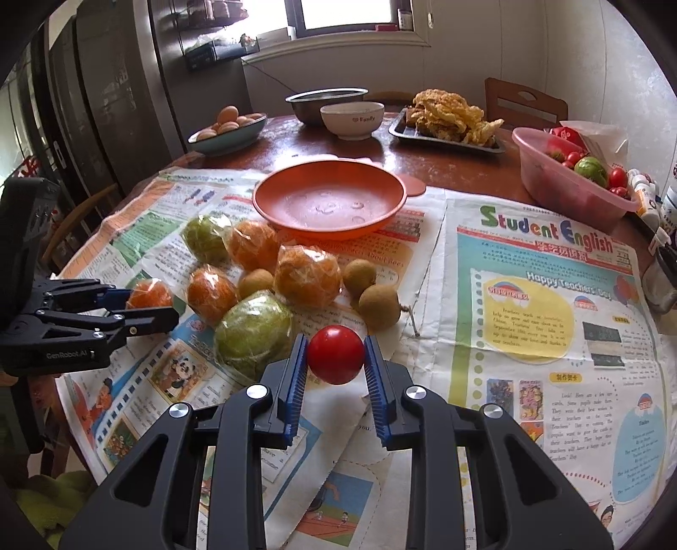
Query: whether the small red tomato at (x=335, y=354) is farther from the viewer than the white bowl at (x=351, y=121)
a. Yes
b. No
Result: b.
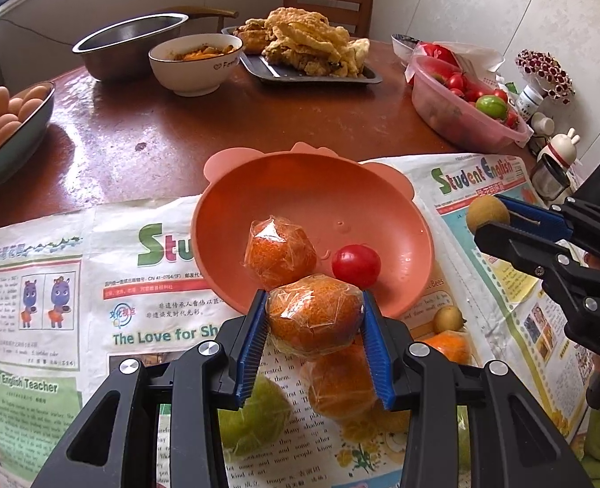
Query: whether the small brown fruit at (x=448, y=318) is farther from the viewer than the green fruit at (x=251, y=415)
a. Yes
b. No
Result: a.
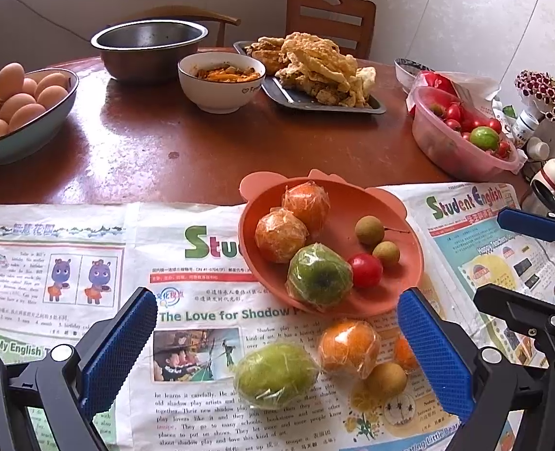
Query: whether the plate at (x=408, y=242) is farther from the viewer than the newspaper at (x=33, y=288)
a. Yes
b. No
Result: a.
